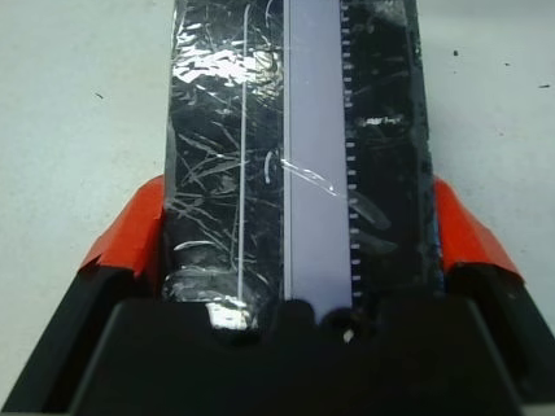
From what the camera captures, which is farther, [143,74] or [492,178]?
[143,74]

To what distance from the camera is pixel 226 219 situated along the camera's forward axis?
0.096 m

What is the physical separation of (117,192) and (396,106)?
0.324 feet

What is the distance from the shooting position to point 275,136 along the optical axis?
0.328 feet

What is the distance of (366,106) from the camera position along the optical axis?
0.324 feet

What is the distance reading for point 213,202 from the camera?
9.8 centimetres

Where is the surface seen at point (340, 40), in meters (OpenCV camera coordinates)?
(0.017, -0.045, 0.104)

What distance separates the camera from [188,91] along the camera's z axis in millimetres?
106

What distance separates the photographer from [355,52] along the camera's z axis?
0.337ft

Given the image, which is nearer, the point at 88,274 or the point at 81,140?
the point at 88,274

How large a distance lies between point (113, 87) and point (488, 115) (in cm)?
14.1

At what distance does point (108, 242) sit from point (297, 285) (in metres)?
0.044

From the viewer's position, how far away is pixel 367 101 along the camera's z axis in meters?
0.099

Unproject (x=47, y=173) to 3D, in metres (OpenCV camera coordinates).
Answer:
(-0.083, -0.013, 0.145)

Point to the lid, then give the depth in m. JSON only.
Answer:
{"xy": [293, 123], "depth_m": 0.100}

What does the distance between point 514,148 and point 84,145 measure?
0.151m

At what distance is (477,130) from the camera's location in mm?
130
